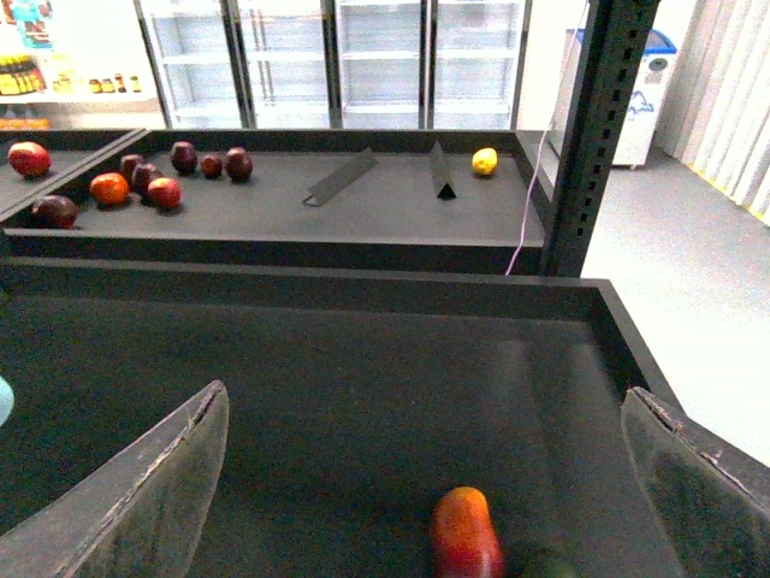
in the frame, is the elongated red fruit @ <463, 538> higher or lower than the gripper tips lower
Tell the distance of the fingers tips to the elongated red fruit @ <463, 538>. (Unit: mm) 407mm
